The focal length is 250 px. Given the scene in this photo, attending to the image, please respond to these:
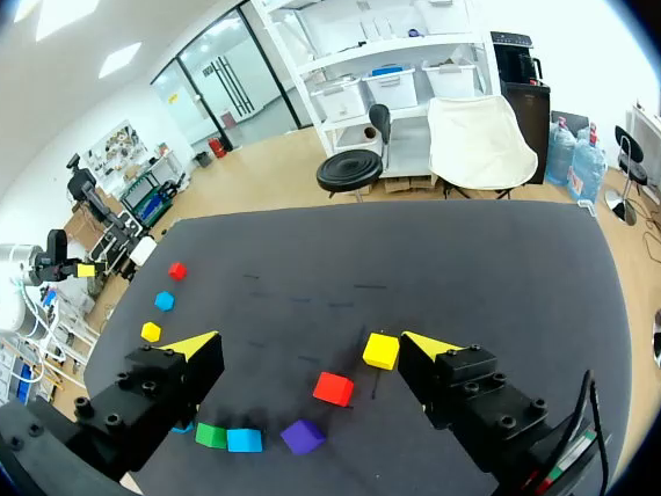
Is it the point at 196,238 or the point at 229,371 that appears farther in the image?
the point at 196,238

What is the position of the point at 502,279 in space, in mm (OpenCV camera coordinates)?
(222, 40, 257)

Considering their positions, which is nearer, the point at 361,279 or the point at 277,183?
the point at 361,279

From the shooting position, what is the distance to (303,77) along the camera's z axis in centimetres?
133.8

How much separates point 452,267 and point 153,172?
4859 mm

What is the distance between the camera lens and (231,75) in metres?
3.02

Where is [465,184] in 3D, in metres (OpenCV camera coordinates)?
(0.621, -0.288, 0.976)

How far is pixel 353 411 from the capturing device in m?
0.22

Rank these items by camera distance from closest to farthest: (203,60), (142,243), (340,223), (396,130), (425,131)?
(340,223) < (425,131) < (396,130) < (142,243) < (203,60)

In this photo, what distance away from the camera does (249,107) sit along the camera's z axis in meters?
3.46

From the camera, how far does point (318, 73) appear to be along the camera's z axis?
150.9cm

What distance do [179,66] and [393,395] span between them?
16.906 feet

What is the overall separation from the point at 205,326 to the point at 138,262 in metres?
2.38

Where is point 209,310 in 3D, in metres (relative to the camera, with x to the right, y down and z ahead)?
(-0.223, 0.115, 0.405)

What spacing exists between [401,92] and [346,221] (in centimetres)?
111.4

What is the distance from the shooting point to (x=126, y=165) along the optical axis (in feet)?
10.19

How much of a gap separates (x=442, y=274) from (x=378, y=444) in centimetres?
22.3

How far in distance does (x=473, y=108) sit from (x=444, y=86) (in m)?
0.20

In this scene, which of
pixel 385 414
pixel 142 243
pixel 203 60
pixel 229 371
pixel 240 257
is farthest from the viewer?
pixel 203 60

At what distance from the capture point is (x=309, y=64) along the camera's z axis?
1122 millimetres

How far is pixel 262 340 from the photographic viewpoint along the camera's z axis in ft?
1.07

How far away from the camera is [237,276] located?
0.44 m

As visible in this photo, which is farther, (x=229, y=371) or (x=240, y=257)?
(x=240, y=257)
